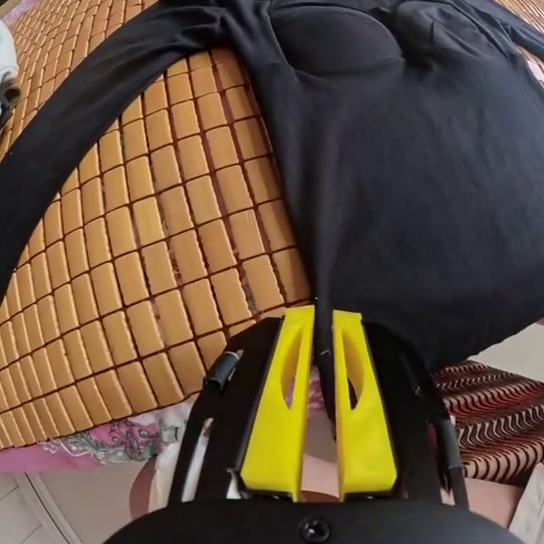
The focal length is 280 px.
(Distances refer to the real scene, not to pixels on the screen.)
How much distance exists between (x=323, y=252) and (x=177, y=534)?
17.0 cm

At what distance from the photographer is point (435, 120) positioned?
7.82 inches

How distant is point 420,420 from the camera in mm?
63

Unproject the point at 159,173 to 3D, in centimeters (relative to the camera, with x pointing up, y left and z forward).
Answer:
(7.7, 8.8, 20.8)

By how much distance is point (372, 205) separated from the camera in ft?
0.631

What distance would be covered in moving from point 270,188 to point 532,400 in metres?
0.413

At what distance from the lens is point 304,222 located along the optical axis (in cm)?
19.3

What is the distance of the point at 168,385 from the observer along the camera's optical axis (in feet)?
0.603

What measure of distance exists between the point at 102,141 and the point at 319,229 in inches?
7.89

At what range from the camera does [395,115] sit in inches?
7.89

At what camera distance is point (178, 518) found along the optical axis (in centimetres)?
4.4

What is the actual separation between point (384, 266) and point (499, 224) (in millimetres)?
117

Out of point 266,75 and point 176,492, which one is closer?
point 176,492

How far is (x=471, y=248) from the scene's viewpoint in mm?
185

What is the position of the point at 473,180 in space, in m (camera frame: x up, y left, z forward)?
(0.083, -0.162, 0.191)

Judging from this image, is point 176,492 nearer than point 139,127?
Yes

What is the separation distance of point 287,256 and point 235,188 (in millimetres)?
63

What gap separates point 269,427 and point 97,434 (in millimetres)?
208

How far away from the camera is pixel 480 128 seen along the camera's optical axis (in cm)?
19.6

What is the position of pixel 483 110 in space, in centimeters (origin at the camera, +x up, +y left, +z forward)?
(16.5, -19.0, 19.8)
